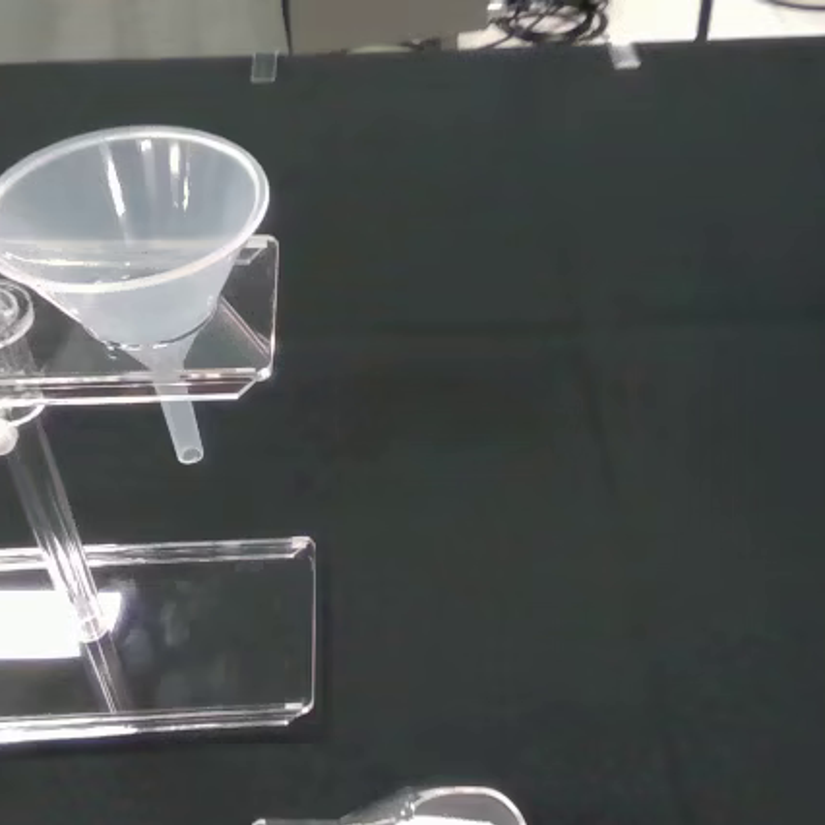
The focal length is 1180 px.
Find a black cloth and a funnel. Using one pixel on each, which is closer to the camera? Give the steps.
Black cloth: pixel (638, 417), depth ≈ 62.4 cm
Funnel: pixel (126, 223), depth ≈ 39.7 cm
Depths: 39.7 < 62.4
Closer to the camera: funnel
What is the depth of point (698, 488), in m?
0.588
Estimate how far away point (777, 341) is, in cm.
66.7
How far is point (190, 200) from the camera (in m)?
0.395
